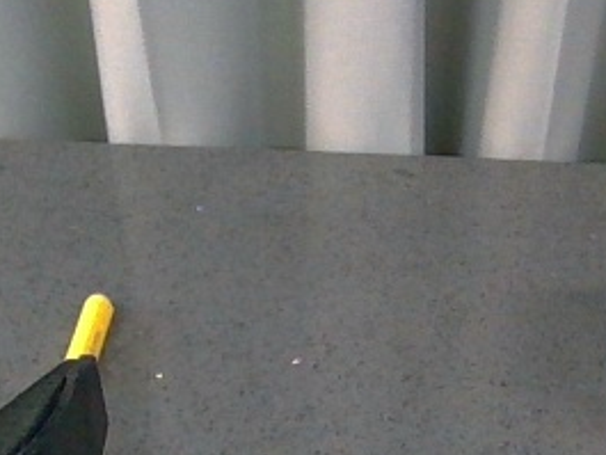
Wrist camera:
camera range to the spot at [597, 357] = 19 inches.
front-most of the spot at [309, 451], the spot at [147, 10] = The spot at [309, 451].
the spot at [538, 145] z distance from camera = 26 inches.
